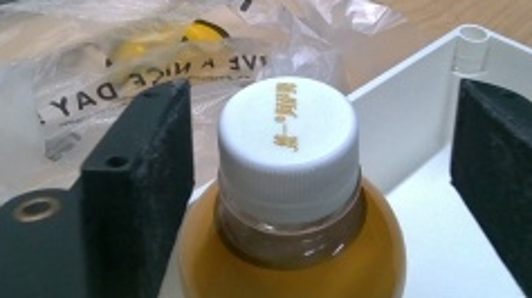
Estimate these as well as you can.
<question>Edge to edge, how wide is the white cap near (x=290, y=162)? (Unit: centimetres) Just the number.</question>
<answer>2.3</answer>
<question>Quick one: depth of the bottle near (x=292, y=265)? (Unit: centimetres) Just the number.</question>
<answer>10.7</answer>
